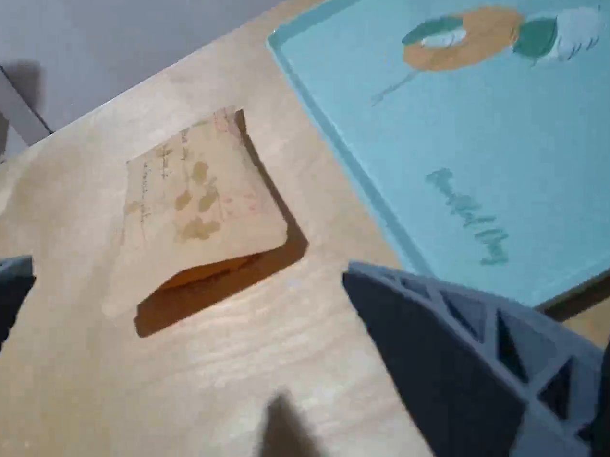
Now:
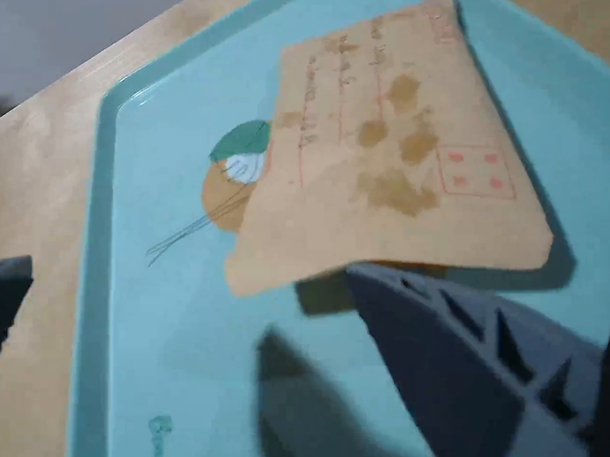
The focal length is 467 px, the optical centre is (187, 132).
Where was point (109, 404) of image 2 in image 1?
[372, 183]
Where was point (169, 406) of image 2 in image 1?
[438, 166]
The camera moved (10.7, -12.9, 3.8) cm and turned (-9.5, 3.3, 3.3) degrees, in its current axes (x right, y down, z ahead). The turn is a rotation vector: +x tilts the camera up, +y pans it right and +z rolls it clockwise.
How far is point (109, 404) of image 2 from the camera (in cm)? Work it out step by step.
Match in image 1: (372, 183)
Lens distortion: too large to triangulate
Estimated depth ≈ 18.5 cm
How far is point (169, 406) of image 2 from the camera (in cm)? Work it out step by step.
Match in image 1: (438, 166)
Lens distortion: too large to triangulate
Estimated depth ≈ 17.0 cm
